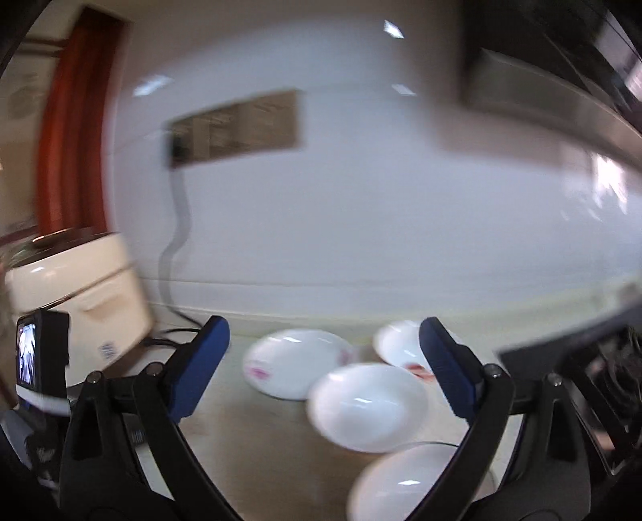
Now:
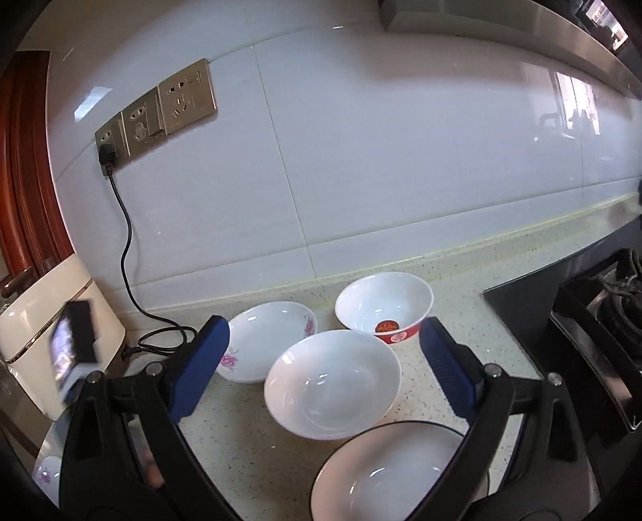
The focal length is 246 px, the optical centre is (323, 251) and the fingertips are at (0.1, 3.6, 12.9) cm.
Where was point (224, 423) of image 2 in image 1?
[252, 431]
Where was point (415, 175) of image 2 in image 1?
[461, 240]
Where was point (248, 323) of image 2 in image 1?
[287, 345]
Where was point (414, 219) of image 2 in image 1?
[453, 279]
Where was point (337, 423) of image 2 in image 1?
[373, 440]
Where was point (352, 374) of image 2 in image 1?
[387, 402]
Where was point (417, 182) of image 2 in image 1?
[462, 247]
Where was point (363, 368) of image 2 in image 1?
[398, 397]
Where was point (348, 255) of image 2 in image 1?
[390, 301]
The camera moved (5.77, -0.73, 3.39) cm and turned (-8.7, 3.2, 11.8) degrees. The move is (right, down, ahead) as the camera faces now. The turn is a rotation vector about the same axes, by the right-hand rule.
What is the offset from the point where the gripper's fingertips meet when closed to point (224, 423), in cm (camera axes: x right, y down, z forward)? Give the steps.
In image 1: (252, 431)
Lens distortion: too large to triangulate
Estimated depth ~ 20.7 cm
Right of the camera ~ -11.1 cm
Down from the camera ~ 19.2 cm
Offset = (right, down, depth) - fingertips = (-11.1, 19.2, 20.7) - (0.1, 3.6, 12.9) = (-11.2, 15.6, 7.8) cm
Is that point where the fingertips would close? no
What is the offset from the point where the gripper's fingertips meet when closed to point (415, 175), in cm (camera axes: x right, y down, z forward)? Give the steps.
In image 1: (461, 240)
Lens distortion: too large to triangulate
Estimated depth ~ 31.5 cm
Right of the camera ~ 12.8 cm
Down from the camera ~ -10.6 cm
Offset = (right, down, depth) - fingertips = (12.8, -10.6, 31.5) - (0.1, 3.6, 12.9) = (12.7, -14.2, 18.6) cm
Is that point where the fingertips would close? no
